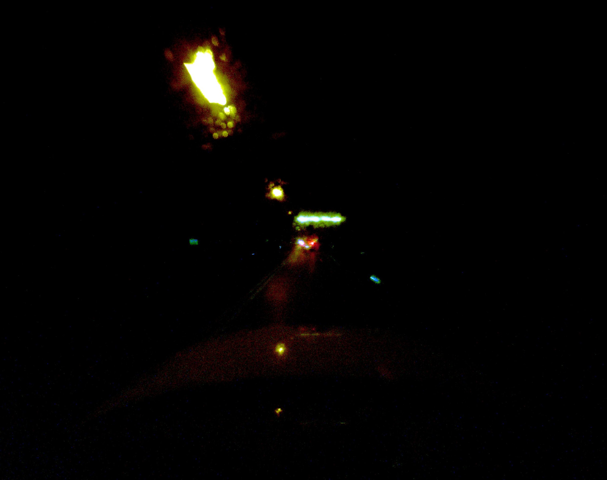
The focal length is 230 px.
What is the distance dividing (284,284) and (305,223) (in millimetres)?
30376

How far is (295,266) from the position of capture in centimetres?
3796

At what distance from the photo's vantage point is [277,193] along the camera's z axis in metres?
16.5

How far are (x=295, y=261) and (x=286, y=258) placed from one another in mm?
19635

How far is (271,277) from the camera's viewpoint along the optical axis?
936 cm

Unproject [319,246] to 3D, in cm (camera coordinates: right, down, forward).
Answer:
(194, 127, 3812)

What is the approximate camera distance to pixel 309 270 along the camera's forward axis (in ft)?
124

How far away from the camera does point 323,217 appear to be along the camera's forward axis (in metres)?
38.1

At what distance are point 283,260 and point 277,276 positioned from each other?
23.2 feet

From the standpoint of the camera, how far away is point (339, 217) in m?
38.0

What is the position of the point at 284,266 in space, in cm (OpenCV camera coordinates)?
(-136, 161, 1329)

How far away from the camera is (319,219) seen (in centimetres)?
3809

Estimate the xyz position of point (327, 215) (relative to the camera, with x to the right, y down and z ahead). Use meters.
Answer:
(3.39, -3.85, 38.04)

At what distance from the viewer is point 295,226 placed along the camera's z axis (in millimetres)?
38082

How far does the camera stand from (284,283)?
8.02 metres
